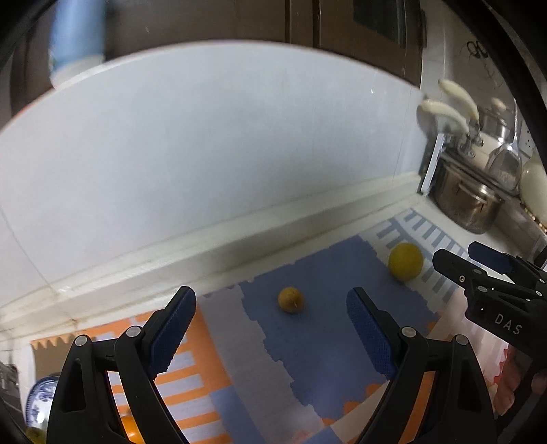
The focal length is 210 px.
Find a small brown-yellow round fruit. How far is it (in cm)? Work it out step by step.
Pixel: (289, 299)
Edges: (277, 300), (304, 300)
Size in the image = 304 - 277 = 27 px
Actual size: about 2.7 cm
Depth = focal length * actual size / size in the image = 210 * 2.7 / 27 = 21.0 cm
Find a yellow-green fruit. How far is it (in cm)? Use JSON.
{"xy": [405, 262], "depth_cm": 21.4}
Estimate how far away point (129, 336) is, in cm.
6.2
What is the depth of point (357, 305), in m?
0.10
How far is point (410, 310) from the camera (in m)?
0.20
